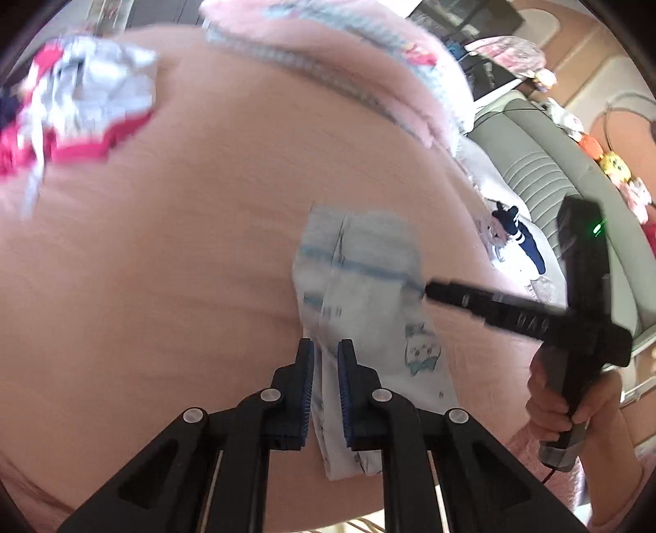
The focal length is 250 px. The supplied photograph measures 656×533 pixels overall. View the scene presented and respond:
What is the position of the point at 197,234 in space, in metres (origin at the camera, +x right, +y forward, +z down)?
(-0.100, 0.180, -0.035)

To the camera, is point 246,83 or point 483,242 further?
point 483,242

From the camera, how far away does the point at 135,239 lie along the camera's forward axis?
0.151 metres

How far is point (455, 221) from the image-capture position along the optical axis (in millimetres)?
447

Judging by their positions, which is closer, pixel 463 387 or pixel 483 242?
pixel 463 387

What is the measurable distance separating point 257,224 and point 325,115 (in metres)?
0.355

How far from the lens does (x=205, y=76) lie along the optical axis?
329mm

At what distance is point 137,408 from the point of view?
4.10 inches

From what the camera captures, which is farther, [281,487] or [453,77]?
[453,77]

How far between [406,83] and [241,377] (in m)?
0.799

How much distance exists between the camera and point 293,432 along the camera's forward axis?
6.7cm

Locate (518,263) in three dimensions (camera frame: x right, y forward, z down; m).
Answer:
(0.444, 0.462, -0.036)

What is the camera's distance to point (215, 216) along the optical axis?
19.6cm

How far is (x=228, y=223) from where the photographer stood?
19.9 centimetres

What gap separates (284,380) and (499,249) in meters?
0.531

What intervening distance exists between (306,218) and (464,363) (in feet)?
0.785

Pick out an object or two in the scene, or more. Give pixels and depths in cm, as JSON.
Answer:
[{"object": "white garment", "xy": [360, 295], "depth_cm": 15.7}]

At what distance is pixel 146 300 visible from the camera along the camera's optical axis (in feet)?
0.452
